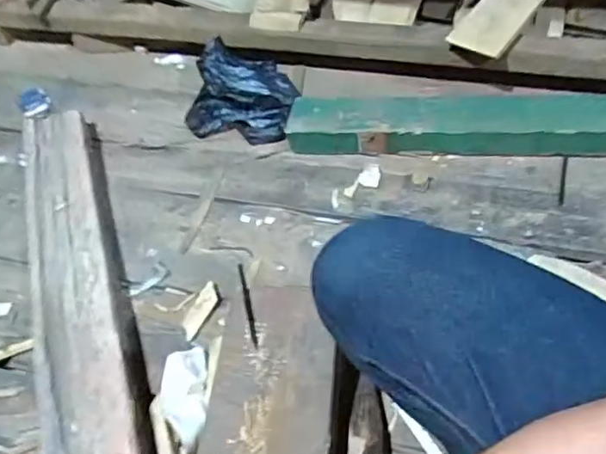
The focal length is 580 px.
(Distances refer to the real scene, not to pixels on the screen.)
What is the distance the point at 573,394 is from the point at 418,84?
894 millimetres

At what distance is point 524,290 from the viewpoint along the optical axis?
0.403 meters

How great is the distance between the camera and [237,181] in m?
1.052

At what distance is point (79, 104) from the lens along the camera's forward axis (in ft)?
4.110

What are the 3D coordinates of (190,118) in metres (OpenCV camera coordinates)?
(-0.215, -0.216, 1.182)

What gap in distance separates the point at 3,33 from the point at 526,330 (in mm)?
1413

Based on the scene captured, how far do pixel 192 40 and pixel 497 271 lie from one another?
1.049 metres

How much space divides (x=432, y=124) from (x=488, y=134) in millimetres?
101

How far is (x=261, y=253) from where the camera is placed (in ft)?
3.007

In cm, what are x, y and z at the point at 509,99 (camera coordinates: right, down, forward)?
(38.3, -23.6, 102.3)

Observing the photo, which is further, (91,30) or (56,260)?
(91,30)

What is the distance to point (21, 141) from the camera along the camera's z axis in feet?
3.872

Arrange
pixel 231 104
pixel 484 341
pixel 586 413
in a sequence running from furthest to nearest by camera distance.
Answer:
pixel 231 104 → pixel 484 341 → pixel 586 413

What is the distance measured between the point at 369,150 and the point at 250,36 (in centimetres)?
41.3

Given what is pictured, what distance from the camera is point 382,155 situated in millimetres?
1047

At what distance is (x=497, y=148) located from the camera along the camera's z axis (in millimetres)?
997

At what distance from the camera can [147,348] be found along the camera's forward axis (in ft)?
2.765

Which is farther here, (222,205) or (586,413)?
(222,205)

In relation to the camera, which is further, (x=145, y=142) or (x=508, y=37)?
(x=145, y=142)

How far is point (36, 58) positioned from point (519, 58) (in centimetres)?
108.4

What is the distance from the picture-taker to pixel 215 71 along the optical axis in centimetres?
113.3

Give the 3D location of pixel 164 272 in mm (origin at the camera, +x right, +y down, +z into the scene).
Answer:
(-206, 70, 920)

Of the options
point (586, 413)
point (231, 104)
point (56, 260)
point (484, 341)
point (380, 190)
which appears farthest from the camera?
point (231, 104)
